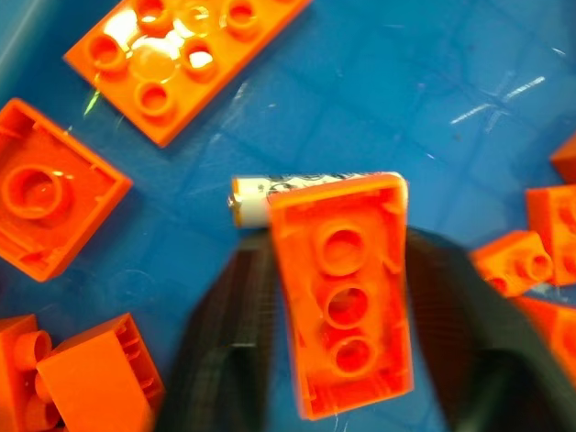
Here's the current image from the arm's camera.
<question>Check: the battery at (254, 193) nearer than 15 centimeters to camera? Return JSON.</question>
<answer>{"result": true}</answer>
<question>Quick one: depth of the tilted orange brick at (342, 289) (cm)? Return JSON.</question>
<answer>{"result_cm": 9}</answer>
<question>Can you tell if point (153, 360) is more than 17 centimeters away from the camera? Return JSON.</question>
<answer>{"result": false}</answer>
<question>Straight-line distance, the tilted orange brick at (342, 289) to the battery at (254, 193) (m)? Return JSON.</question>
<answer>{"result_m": 0.03}</answer>
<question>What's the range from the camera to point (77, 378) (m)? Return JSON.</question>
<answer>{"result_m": 0.08}</answer>
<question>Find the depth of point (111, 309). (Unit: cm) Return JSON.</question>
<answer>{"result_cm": 10}</answer>
